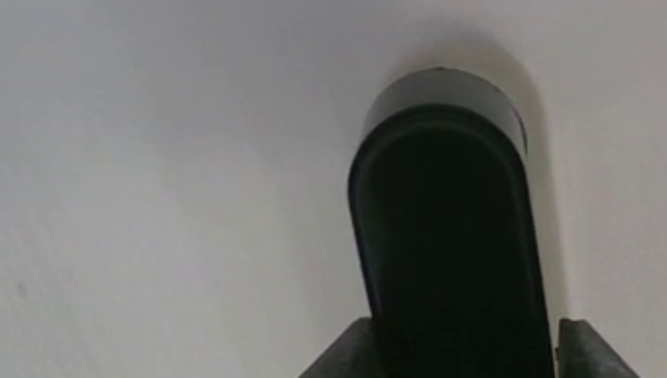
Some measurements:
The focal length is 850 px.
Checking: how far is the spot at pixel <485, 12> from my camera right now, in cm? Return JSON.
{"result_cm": 17.6}
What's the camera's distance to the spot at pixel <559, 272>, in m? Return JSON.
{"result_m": 0.181}
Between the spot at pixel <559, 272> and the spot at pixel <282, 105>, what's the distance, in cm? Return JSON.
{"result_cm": 7.0}
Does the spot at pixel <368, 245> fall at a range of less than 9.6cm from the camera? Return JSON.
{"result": false}
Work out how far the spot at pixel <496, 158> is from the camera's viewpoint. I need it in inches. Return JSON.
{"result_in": 4.5}
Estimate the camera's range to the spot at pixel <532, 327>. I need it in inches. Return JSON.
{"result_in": 4.9}
